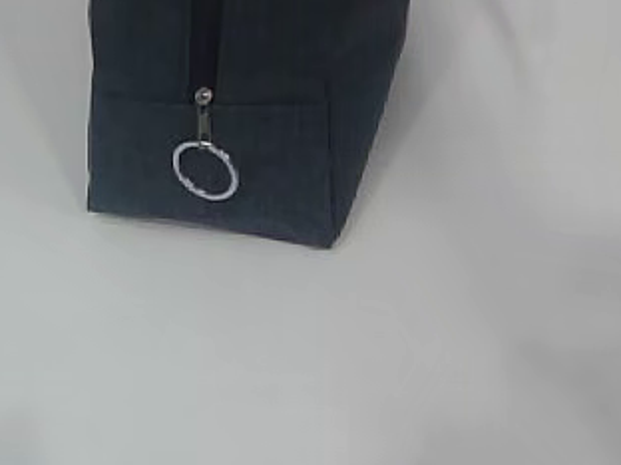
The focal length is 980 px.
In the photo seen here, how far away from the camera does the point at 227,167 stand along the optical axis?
41.9 centimetres

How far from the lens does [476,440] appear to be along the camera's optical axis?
1.297 ft

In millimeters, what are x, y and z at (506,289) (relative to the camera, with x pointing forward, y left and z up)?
(447, -88, -26)

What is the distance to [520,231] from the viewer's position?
471 mm

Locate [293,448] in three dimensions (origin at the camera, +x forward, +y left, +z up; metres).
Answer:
(0.387, 0.007, -0.086)

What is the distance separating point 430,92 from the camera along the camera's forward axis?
53.0 centimetres

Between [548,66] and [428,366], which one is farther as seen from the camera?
[548,66]

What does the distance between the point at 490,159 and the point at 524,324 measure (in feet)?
0.33

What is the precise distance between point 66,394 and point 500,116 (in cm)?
26.8

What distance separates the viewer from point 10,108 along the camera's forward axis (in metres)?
0.50

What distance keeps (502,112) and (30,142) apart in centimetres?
24.3

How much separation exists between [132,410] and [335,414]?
0.08 m

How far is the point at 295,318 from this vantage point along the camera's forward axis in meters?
0.43

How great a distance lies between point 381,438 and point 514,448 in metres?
0.05

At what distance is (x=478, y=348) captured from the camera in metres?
0.42

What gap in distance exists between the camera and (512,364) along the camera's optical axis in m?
0.42

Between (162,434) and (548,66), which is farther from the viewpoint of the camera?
(548,66)

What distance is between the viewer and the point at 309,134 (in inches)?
16.29

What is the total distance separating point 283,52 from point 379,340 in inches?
5.07

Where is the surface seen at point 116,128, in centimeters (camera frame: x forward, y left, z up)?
(41.1, 8.1, 4.4)

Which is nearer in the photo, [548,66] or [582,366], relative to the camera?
[582,366]
